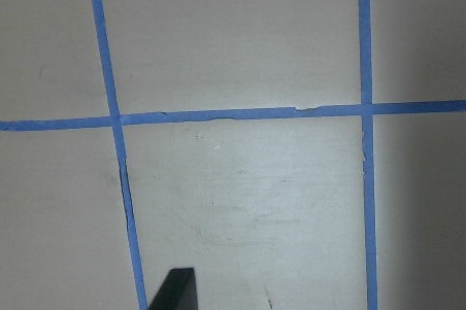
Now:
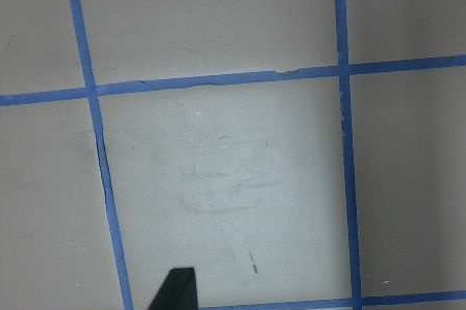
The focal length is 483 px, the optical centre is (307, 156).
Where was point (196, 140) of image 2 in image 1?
[214, 173]
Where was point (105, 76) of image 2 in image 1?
[129, 106]
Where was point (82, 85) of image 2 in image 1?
[107, 114]
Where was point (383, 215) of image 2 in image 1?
[403, 261]
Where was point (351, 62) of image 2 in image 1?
[374, 101]
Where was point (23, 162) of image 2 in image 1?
[52, 184]
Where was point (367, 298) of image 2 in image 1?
out of view
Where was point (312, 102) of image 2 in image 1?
[333, 141]
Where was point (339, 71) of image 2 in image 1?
[362, 110]
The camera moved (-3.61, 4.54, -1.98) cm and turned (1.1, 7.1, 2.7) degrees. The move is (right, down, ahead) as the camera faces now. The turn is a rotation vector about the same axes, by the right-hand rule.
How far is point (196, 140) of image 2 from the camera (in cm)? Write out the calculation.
Same point in image 1: (214, 173)
Lens distortion: small
Without the rotation = (214, 173) rotated by (-1.1, -7.1, -2.7) degrees = (151, 189)
Shift in y = 189 - 140 = 49 px
Pixels from centre = 189 - 156 = 33 px
Depth = (focal length * move down - pixels from centre * move ahead) / shift = (483 * 4.54 - 33 * (-1.98)) / 49 = (2192.82 - (-65.34)) / 49 = 2258.16 / 49 = 46.1 cm
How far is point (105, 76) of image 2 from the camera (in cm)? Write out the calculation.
Same point in image 1: (129, 106)
Lens distortion: small
Without the rotation = (129, 106) rotated by (-1.1, -7.1, -2.7) degrees = (56, 123)
Shift in x = 56 - 105 = -49 px
Pixels from centre = 56 - 307 = -251 px
Depth = (focal length * move right - pixels from centre * move ahead) / shift = (483 * (-3.61) - (-251) * (-1.98)) / (-49) = (-1743.63 - 496.98) / (-49) = -2240.61 / (-49) = 45.7 cm
